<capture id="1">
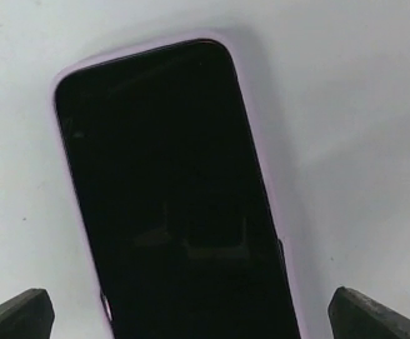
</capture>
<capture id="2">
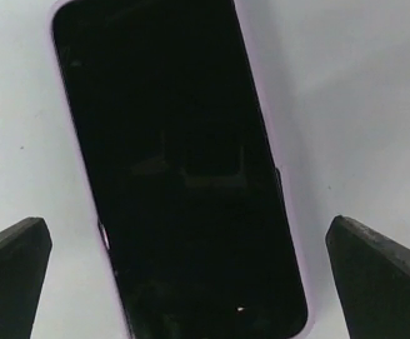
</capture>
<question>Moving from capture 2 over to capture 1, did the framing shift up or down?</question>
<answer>up</answer>
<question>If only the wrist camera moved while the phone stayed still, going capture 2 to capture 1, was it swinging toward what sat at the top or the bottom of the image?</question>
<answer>the top</answer>
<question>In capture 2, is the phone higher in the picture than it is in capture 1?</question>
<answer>yes</answer>
